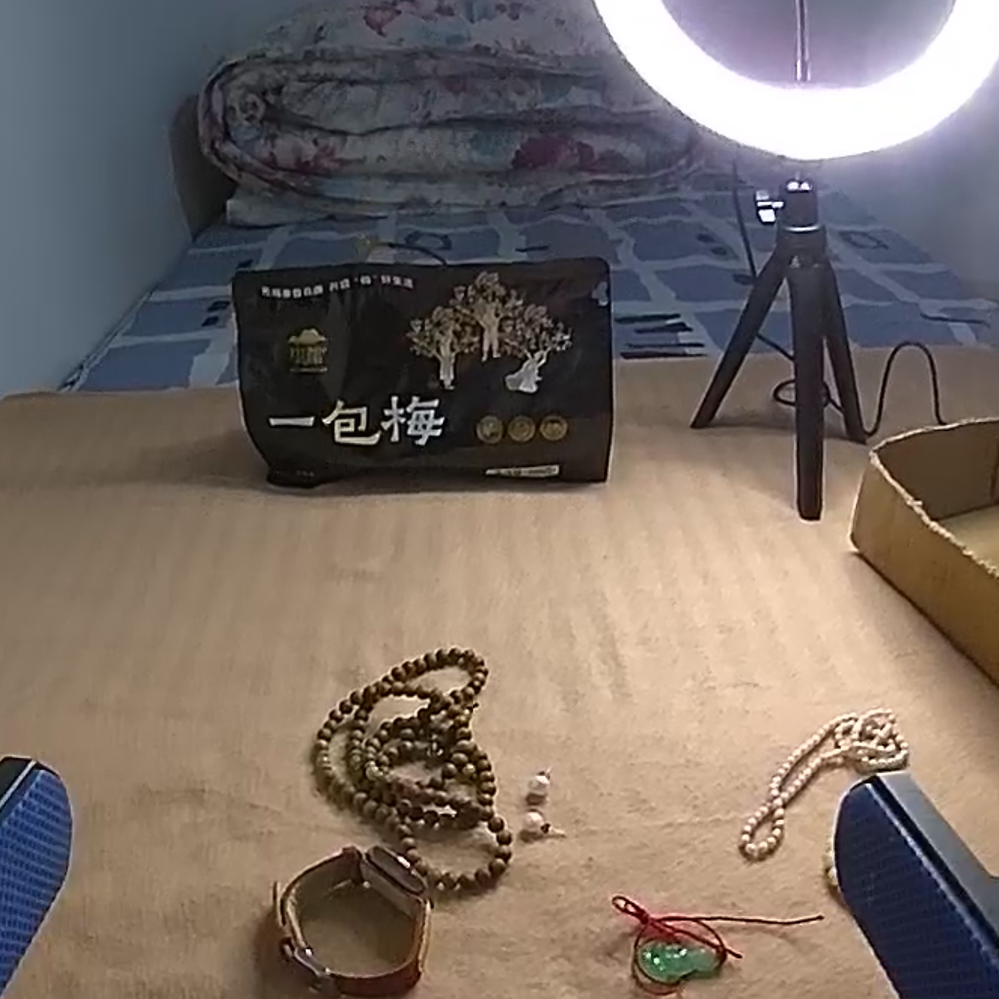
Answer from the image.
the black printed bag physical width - 13 cm
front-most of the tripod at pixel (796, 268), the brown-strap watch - The brown-strap watch
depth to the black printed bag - 57 cm
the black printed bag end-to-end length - 24 cm
